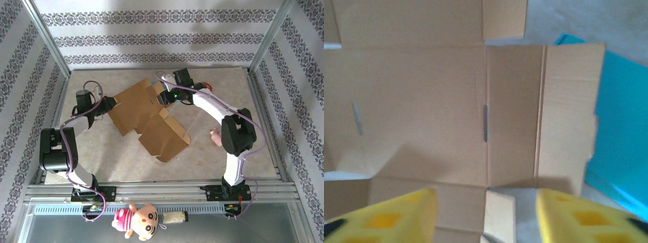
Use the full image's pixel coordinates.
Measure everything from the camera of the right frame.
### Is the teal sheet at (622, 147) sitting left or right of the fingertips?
right

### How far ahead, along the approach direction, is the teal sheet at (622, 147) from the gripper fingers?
roughly 0.092 meters

